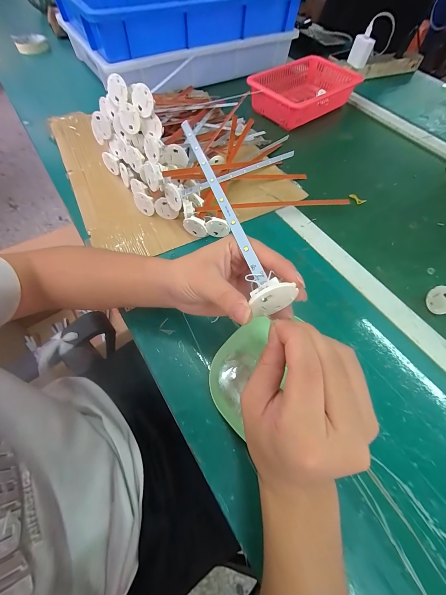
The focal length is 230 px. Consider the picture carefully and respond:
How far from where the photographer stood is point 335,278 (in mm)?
348

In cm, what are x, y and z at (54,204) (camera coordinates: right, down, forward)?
(-111.1, -61.2, 153.4)

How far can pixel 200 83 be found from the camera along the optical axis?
617mm

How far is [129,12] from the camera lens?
17.91 inches

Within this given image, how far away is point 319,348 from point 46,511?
0.30 metres

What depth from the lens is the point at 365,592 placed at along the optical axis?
20.3 cm

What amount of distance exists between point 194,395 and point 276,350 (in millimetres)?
158

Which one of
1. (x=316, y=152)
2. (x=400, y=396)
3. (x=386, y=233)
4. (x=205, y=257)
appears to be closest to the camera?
(x=205, y=257)

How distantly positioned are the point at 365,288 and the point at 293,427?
0.962 ft

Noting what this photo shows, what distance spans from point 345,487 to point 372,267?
0.30 metres

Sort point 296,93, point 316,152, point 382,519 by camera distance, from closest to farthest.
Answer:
point 382,519 → point 316,152 → point 296,93

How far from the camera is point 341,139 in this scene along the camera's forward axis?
549mm

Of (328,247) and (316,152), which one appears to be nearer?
(328,247)

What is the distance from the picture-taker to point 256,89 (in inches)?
21.36

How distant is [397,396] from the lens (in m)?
0.28

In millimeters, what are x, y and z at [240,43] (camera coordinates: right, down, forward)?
(46, -649, 595)

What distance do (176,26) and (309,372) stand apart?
749 millimetres

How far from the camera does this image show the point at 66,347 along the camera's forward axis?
45.9 cm

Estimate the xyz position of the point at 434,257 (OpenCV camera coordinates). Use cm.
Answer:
(35.0, -6.7, 38.6)

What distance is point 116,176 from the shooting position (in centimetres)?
45.3

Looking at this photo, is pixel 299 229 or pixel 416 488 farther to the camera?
pixel 299 229

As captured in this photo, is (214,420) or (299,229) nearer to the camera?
(214,420)

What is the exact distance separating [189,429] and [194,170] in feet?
1.20
